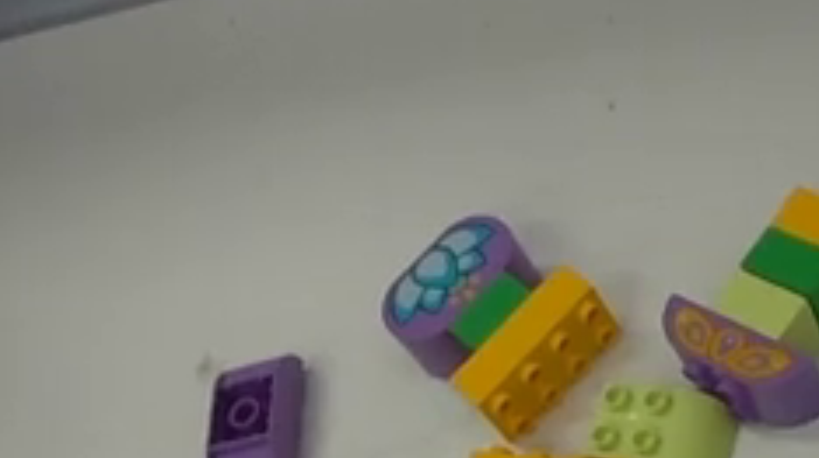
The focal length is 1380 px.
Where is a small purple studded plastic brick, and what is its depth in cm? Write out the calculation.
Position in the image: (257, 396)
Opposite edges: (211, 428), (302, 428)
Size in the image = 302 − 211 = 91 px
Actual size ≈ 3.9 cm
Distance from the camera = focal length × actual size ÷ size in the image = 1380 × 3.9 ÷ 91 = 59.1 cm
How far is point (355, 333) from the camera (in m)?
0.592
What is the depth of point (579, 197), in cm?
58.5
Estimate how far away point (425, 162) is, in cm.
63.1
